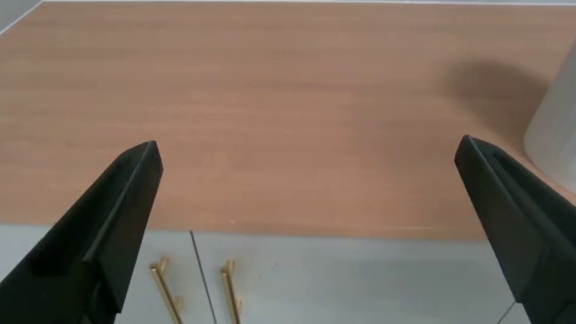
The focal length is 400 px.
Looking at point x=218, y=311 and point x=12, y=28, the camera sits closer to point x=218, y=311.
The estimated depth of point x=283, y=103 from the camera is 0.55 m.
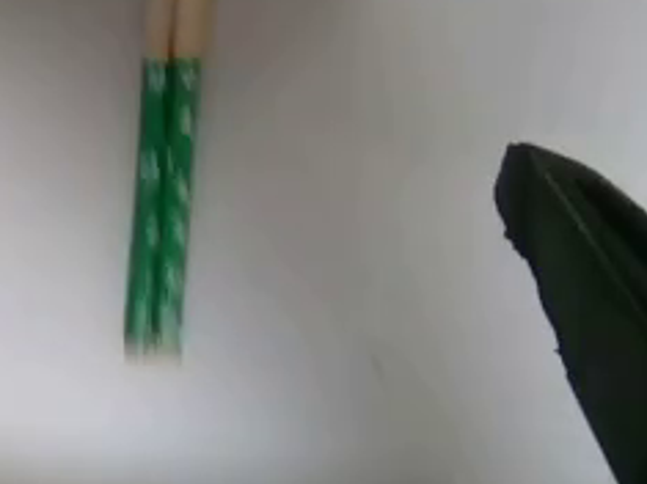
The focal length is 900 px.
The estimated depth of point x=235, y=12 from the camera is 0.22 m.
